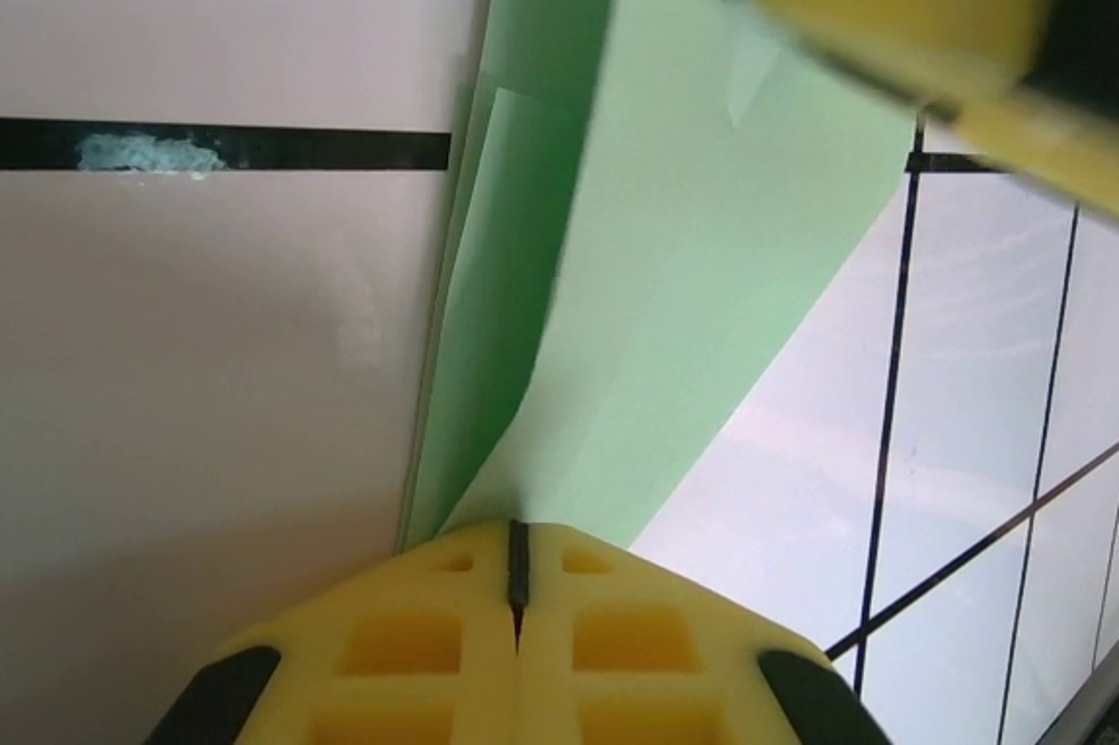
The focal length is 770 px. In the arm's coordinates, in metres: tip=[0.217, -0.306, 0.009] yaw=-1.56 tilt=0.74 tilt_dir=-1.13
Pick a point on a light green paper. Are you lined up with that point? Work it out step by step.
Light green paper: pixel (667, 297)
Spot straight below the gripper: (501, 551)
Error right in the picture ≈ 0.027 m
Error up in the picture ≈ 0.029 m
Picture right, in the arm's axes = (cos(yaw), sin(yaw)) = (cos(-1.56), sin(-1.56)) = (0.011, -1.000)
Picture up, in the arm's axes = (-sin(yaw), cos(yaw)) = (1.000, 0.011)
Move = error right × picture right + error up × picture up = 0.027 × (0.011, -1.000) + 0.029 × (1.000, 0.011) = (0.029, -0.027) m
Goal = tip + move = (0.217, -0.306) + (0.029, -0.027) = (0.246, -0.333) m
Length of the move = √(0.029² + (-0.027)²) = 0.040 m
Lined up (within 0.02 m)? 0.040 ≥ 0.02, so no
